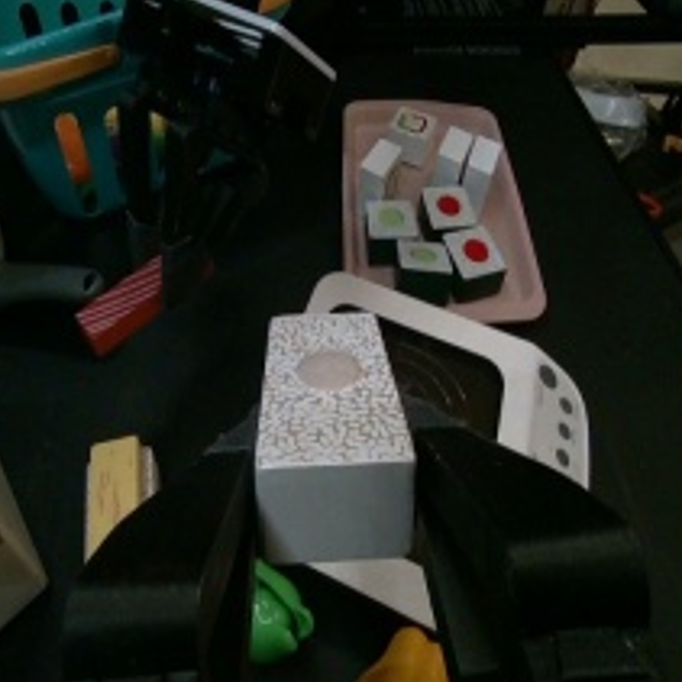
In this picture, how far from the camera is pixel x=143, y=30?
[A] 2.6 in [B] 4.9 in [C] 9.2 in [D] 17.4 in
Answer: [C]
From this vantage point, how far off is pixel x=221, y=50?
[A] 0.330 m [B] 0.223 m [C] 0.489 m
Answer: [B]
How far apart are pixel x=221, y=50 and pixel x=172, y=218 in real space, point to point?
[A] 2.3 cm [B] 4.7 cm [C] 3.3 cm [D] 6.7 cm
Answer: [D]
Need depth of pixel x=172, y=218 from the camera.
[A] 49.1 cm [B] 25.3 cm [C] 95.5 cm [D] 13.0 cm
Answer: [B]
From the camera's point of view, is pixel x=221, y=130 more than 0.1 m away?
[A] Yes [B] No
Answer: [A]
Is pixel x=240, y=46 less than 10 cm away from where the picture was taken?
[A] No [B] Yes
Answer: [A]
